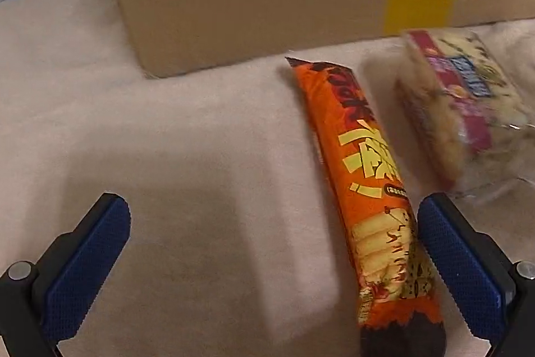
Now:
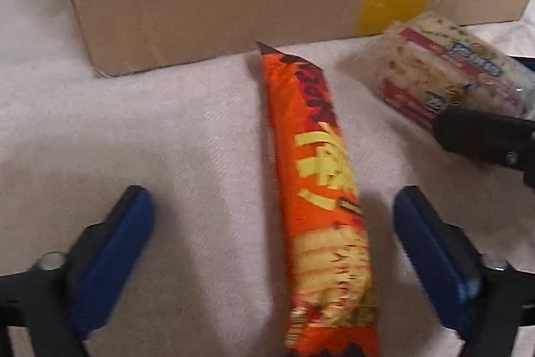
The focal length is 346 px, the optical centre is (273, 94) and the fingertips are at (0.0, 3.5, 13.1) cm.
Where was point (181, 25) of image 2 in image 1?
[219, 31]
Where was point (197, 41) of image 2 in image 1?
[235, 46]
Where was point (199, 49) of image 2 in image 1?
[237, 52]
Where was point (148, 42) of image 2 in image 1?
[191, 48]
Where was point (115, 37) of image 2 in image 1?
[161, 44]
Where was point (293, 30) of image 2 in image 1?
[323, 33]
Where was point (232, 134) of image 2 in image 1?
[274, 129]
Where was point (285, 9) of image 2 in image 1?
[313, 14]
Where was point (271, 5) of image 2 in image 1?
[300, 11]
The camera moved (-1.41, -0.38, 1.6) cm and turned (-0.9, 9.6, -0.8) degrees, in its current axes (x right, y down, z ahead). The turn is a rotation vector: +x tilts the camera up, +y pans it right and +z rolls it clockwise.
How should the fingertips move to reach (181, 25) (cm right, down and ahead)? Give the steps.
Match in image 1: (219, 31)
Lens distortion: too large to triangulate
Estimated depth ≈ 15.1 cm
Right of the camera ≈ -4.2 cm
Down from the camera ≈ -3.1 cm
From the fingertips = (right, down, depth) − fingertips = (-4.2, -3.1, 15.1) − (0.0, 3.5, 13.1) = (-4.2, -6.6, 2.0) cm
Is that point where the fingertips would close? no
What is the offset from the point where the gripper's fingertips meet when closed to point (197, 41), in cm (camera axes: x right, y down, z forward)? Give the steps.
Match in image 1: (235, 46)
Lens distortion: small
Without the rotation = (235, 46) rotated by (0.9, -9.6, 0.8) degrees = (175, 38)
Disparity in x = 175 − 197 = -22 px
Pixels from centre = 175 − 273 = -98 px
Depth = (focal length × move right − pixels from centre × move ahead) ÷ disparity = (346 × (-1.41) − (-98) × 1.6) ÷ (-22) = (-487.86 − (-156.8)) ÷ (-22) = -331.06 ÷ (-22) = 15.0 cm
Right of the camera = (x − centre x) × depth ÷ focal length = (197 − 273) × 15.0 ÷ 346 = -3.3 cm
Down from the camera = (y − centre y) × depth ÷ focal length = (41 − 94) × 15.0 ÷ 346 = -2.3 cm
From the fingertips = (right, down, depth) − fingertips = (-3.3, -2.3, 15.0) − (0.0, 3.5, 13.1) = (-3.3, -5.8, 1.9) cm
Is that point where the fingertips would close? no
